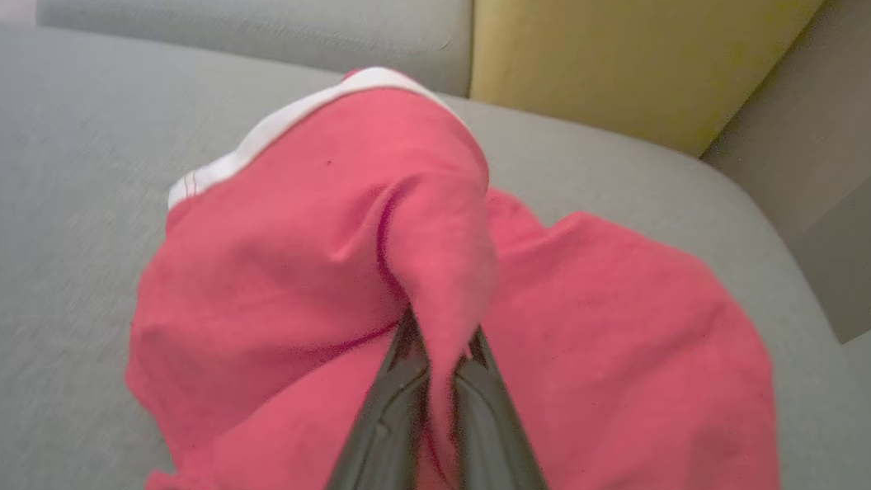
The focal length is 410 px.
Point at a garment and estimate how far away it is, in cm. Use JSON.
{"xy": [343, 223], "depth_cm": 10.0}
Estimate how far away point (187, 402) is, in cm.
13.0
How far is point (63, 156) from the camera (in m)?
0.23
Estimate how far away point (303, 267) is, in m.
0.10
